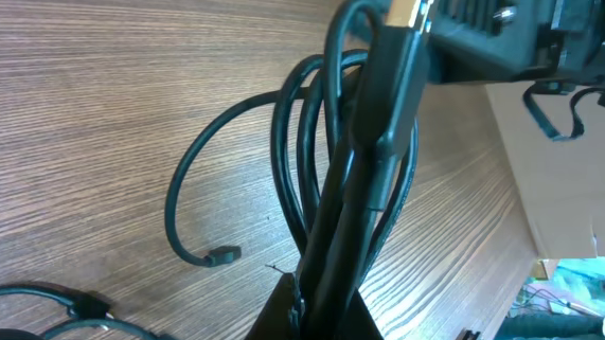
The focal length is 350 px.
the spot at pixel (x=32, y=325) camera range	8in.
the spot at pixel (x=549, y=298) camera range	79in.
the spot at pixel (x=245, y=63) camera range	14in.
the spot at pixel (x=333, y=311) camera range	3in.
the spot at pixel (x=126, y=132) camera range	11in.
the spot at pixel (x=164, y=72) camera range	12in.
